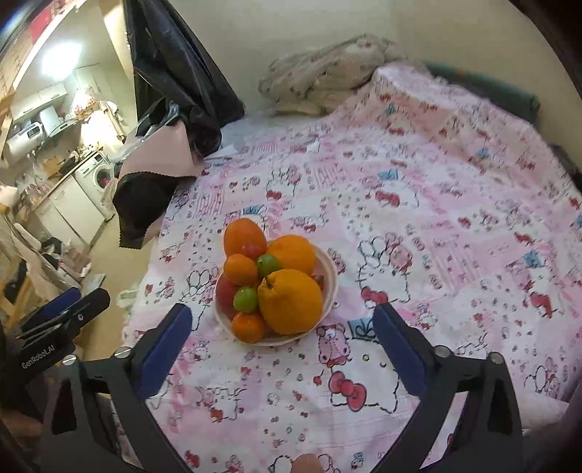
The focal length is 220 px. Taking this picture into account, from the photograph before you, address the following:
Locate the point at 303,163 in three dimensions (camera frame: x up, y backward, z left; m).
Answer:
(0.223, -0.607, -0.060)

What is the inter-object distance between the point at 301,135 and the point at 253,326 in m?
0.752

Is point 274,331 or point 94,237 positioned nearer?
point 274,331

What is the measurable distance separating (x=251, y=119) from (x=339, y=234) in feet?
3.818

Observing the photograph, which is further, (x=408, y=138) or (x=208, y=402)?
(x=408, y=138)

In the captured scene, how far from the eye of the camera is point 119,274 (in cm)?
132.0

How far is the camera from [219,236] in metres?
0.483

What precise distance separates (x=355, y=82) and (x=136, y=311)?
104.7 cm

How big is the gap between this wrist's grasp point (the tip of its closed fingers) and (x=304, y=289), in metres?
0.128

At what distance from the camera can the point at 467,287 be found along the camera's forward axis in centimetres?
23.8

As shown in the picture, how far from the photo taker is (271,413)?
21.8cm

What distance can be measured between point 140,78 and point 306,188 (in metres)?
1.158

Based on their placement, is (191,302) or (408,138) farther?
(408,138)

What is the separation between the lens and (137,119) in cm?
89.0

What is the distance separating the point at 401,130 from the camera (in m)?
0.587

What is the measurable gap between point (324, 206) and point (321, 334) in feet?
0.896

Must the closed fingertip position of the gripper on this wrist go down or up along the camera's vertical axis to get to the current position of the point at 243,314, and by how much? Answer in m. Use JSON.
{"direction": "down", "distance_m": 0.057}

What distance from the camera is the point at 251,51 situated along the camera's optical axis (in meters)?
1.133

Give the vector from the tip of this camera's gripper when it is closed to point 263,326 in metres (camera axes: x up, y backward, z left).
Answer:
(-0.070, -0.140, 0.024)

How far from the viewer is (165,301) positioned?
1.289 ft

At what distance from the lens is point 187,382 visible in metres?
0.265

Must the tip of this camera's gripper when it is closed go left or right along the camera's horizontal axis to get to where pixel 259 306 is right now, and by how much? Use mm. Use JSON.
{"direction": "left", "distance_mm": 29}

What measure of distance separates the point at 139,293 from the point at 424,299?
1.834 ft

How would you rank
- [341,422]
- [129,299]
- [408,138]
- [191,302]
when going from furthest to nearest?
1. [129,299]
2. [408,138]
3. [191,302]
4. [341,422]

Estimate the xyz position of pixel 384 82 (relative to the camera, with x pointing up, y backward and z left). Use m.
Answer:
(0.573, -0.589, -0.367)

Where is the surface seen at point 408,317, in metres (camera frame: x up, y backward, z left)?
(-0.101, -0.254, -0.169)

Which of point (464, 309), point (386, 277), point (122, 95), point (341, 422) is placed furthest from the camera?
point (122, 95)
